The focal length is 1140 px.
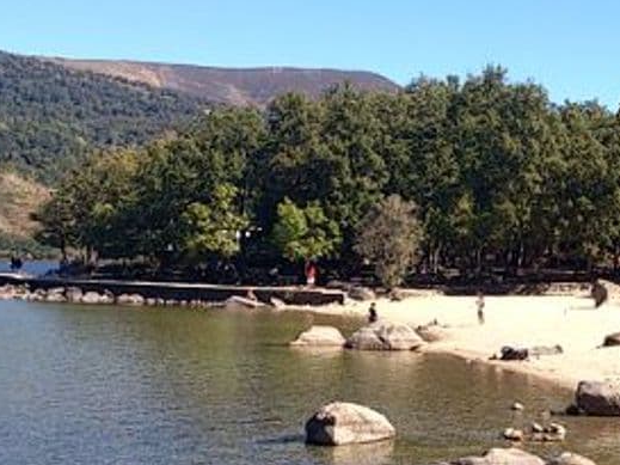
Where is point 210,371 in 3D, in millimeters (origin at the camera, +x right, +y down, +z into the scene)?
(-3915, 5536, 45592)

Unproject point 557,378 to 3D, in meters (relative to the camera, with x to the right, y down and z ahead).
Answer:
(9.00, 5.32, 40.89)

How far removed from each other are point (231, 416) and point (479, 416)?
729cm

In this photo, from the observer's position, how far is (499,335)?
58361mm

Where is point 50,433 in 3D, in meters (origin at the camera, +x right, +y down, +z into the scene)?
(-6.97, 5.44, 31.17)

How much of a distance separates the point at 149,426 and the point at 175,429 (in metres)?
1.01

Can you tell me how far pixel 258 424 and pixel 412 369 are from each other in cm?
1456

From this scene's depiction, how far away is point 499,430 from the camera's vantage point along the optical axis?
98.3ft

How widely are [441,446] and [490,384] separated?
12781 millimetres

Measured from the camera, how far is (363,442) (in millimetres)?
28342

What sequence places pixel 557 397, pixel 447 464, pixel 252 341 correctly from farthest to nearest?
pixel 252 341 > pixel 557 397 > pixel 447 464

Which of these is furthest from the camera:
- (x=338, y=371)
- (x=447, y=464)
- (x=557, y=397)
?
(x=338, y=371)

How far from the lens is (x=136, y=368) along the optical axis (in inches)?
1849

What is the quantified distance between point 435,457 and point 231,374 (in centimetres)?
1889

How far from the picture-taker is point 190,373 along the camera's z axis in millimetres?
44766

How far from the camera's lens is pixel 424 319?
69.7 meters

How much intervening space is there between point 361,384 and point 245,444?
12399 mm

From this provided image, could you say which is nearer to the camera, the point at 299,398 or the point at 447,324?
the point at 299,398

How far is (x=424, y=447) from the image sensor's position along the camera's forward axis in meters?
27.8

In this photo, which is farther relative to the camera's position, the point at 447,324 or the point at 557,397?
the point at 447,324

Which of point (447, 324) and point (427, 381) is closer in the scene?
point (427, 381)

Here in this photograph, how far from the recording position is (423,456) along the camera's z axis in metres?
26.7

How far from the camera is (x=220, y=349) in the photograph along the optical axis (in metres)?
55.1
